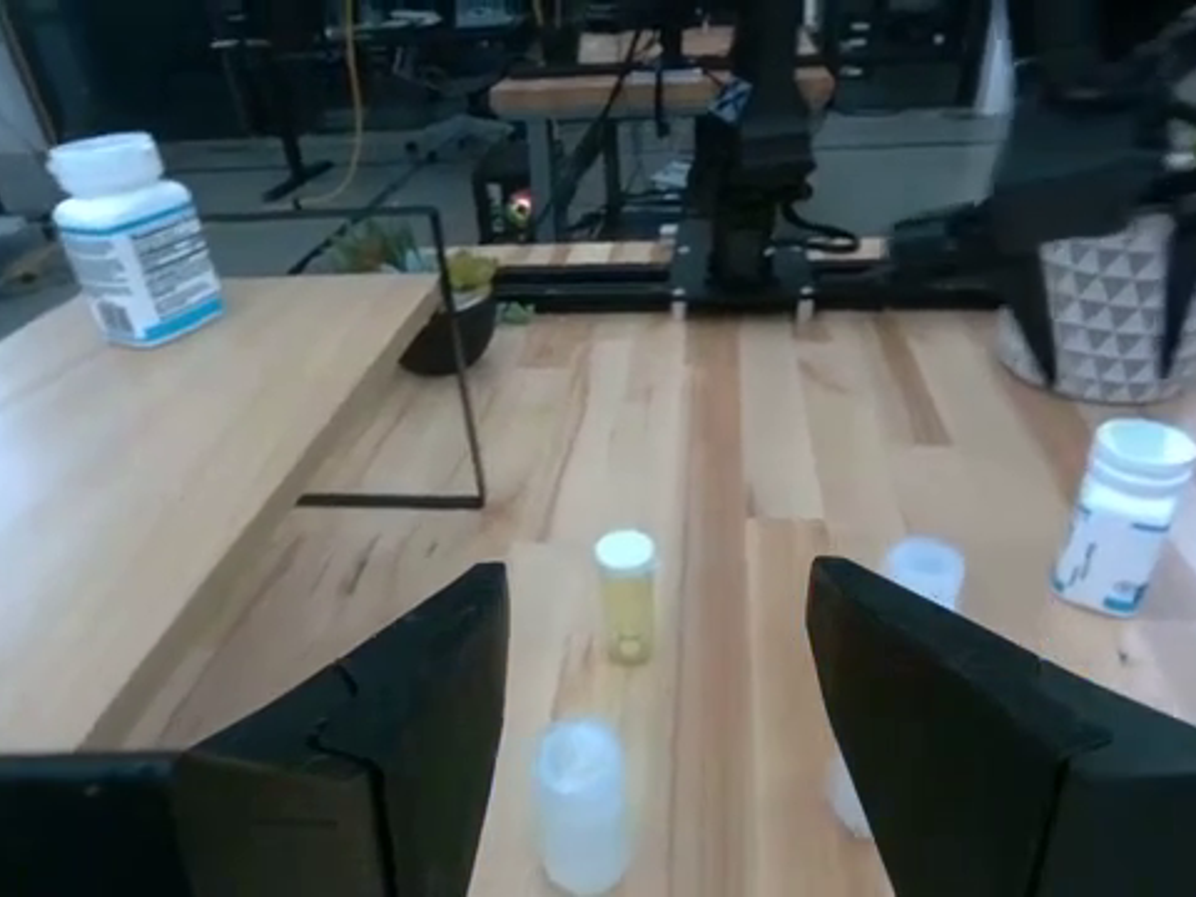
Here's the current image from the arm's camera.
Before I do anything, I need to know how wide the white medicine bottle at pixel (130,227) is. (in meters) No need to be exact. 0.06 m
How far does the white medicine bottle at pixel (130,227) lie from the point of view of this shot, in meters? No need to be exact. 0.33 m
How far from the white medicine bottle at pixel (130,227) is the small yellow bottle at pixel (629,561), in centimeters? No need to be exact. 25 cm
